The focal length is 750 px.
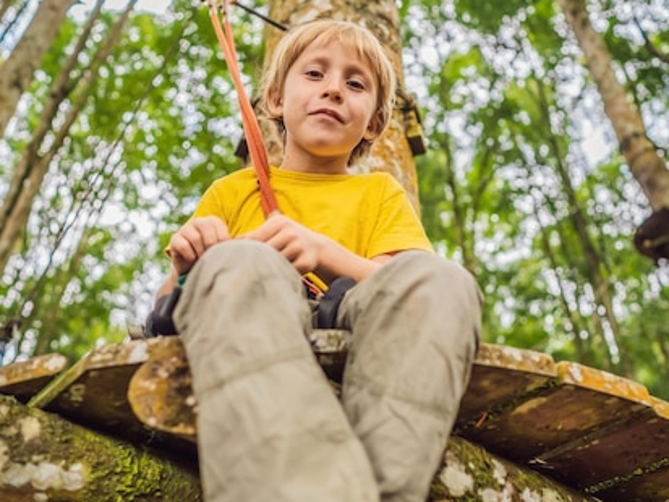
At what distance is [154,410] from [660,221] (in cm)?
659

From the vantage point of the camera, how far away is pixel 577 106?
13537 mm

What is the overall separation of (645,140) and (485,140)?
482 cm

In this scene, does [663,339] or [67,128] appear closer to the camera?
[67,128]

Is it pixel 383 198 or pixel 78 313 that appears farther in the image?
pixel 78 313

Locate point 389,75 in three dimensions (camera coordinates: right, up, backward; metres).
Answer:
(0.16, 0.50, -2.12)

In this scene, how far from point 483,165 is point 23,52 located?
7.39 metres

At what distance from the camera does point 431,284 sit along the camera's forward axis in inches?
54.9

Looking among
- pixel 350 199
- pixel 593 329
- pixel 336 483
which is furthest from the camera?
pixel 593 329

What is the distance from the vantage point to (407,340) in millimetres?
1332

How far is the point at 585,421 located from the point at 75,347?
49.7ft

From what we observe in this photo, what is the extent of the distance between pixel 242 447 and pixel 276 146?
5.93ft

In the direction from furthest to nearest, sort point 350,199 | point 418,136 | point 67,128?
point 67,128
point 418,136
point 350,199

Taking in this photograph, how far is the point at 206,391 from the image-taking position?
3.95ft

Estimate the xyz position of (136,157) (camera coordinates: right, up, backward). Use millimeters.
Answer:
(-3001, 1416, -11410)

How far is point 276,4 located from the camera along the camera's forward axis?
11.7 ft

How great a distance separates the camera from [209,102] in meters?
11.0

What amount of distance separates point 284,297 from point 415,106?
1.99m

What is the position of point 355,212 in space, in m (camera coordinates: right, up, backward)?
(0.06, 0.10, -2.01)

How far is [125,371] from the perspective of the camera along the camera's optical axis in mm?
1354

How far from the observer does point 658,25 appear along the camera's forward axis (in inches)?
527

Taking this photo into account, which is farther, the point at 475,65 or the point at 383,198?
the point at 475,65

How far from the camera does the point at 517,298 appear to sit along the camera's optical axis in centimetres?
1409
